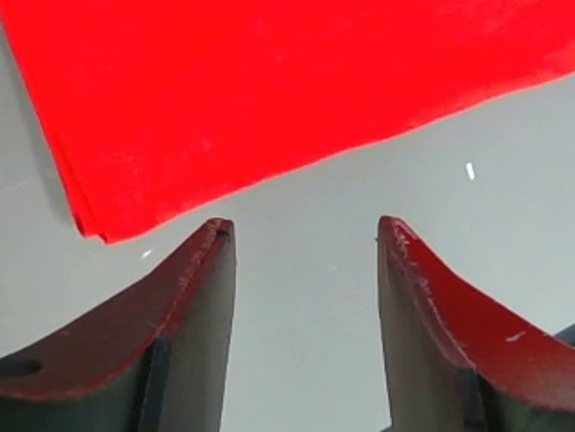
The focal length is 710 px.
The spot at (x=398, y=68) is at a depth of 264 millimeters.
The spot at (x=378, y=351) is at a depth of 329 millimeters.
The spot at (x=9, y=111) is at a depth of 218 millimeters.
